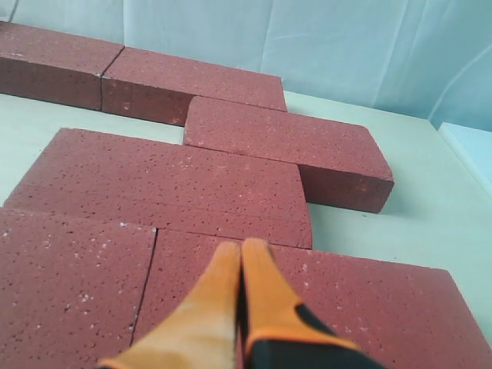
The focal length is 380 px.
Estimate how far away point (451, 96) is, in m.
0.687
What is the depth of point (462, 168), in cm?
57.7
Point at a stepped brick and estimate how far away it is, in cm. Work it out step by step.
Location: (292, 145)
Edge pixels: (184, 136), (392, 174)
Size in the image = √((392 − 184)² + (174 − 136)²) = 211 px
Real size ≈ 23.0 cm
Distance = focal length × real size ÷ size in the image = 380 × 23.0 ÷ 211 = 41.4 cm
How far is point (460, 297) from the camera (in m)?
0.289
